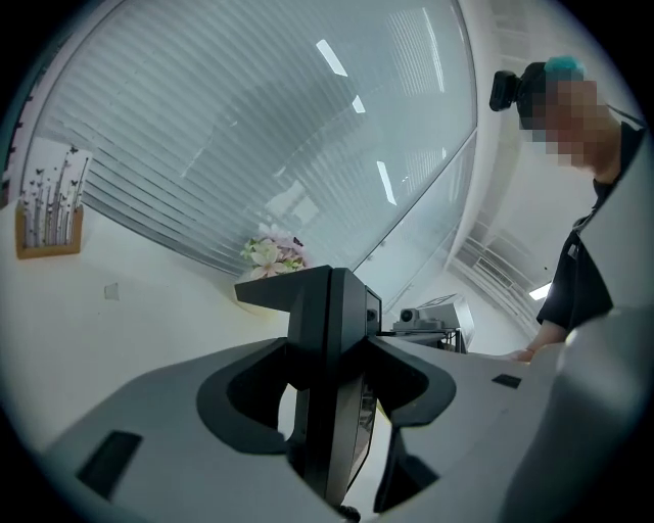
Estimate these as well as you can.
Q1. which one is more distant point 363,199 or point 361,265
A1. point 361,265

Q2. What's the distance from my viewpoint to point 357,167?
A2. 40.8 centimeters

Q3. Distance of point 391,185 from the lens?
A3. 53.3 centimeters

Q4. Is point 352,186 nearer than 20 centimeters to the camera or not? (Y/N)
A4. N

Q5. What's the camera's distance to point 243,176?
A5. 27.5 centimeters

Q6. Give an estimate of the distance between point 352,186 and point 391,185.
A6. 20.7 centimeters

Q7. Distance of point 399,266 from the lens?
A7. 107.1 centimeters

